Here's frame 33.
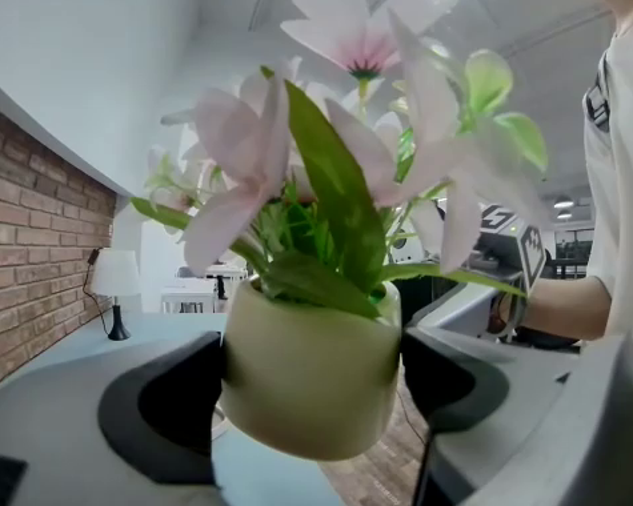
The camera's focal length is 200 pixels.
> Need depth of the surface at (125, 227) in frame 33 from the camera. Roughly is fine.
0.9 metres
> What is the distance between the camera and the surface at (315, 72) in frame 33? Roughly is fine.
1.4 metres
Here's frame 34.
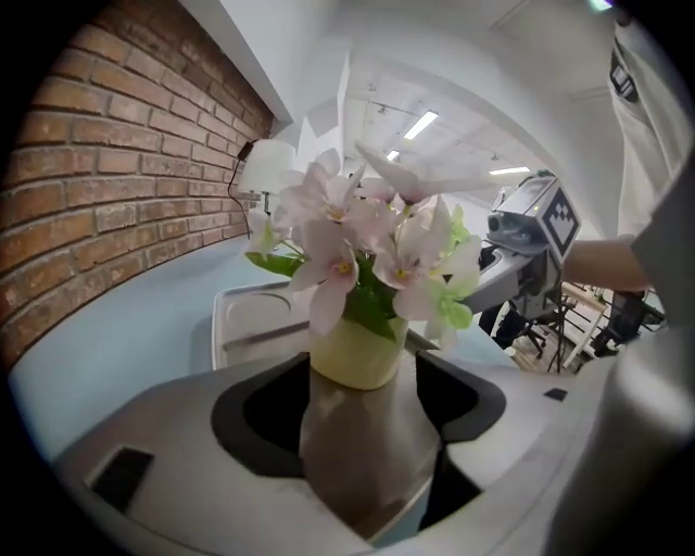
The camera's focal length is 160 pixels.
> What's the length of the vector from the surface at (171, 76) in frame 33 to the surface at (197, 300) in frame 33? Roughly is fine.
1.7 metres
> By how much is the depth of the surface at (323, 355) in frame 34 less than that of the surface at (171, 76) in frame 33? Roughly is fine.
0.7 metres
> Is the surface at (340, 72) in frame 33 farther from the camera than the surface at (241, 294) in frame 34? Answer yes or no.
yes
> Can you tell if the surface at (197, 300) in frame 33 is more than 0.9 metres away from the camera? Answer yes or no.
yes
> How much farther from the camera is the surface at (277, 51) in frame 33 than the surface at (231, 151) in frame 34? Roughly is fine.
0.8 metres
